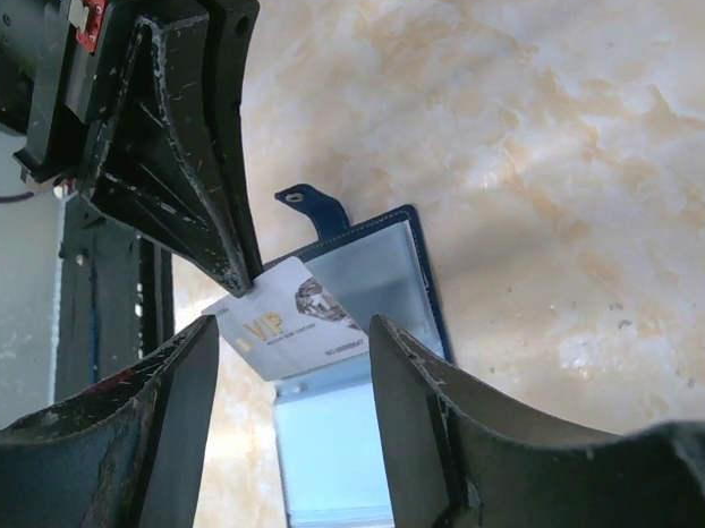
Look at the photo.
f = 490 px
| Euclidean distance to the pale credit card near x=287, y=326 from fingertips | 8 cm |
